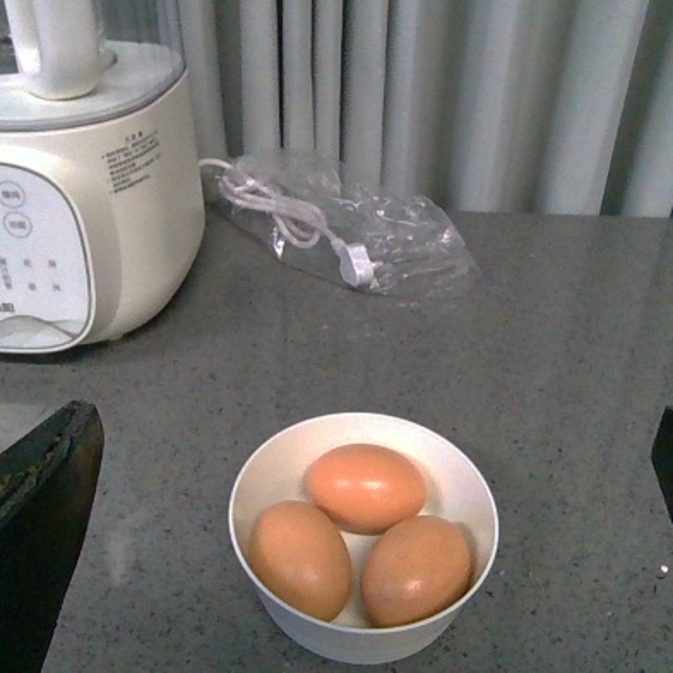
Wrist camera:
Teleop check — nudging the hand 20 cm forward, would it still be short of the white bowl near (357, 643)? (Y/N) N
